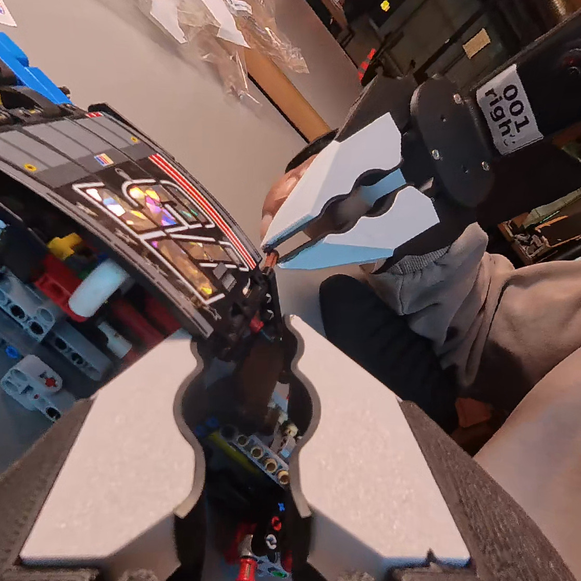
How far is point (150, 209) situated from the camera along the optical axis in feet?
0.430

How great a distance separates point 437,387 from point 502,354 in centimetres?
8.5

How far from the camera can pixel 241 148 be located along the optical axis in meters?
0.436

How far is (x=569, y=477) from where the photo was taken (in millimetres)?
283

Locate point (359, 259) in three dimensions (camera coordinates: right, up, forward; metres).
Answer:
(0.032, 0.012, 0.217)

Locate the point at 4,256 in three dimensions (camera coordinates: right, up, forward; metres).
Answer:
(-0.076, 0.008, 0.106)

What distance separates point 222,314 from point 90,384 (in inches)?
2.53

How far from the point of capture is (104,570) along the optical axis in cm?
5.4

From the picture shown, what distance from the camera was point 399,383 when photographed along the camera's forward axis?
0.346 meters

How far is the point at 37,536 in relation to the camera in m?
0.057

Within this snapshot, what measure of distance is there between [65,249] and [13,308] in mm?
39

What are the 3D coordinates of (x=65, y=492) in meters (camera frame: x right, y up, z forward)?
(-0.039, -0.035, 0.065)

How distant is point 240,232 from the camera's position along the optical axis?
16.3cm

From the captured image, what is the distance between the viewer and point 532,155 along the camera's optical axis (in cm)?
126.8

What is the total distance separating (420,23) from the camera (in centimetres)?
562.4
